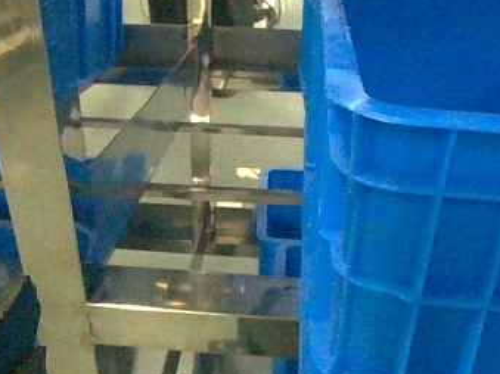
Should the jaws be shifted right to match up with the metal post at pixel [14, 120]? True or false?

false

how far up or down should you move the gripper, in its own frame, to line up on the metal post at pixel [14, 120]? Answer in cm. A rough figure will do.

8 down

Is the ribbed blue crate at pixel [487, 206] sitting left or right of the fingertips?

right

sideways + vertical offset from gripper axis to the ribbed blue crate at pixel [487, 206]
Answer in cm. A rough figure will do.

8 to the right / 6 down

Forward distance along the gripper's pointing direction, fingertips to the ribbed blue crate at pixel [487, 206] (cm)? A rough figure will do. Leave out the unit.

10

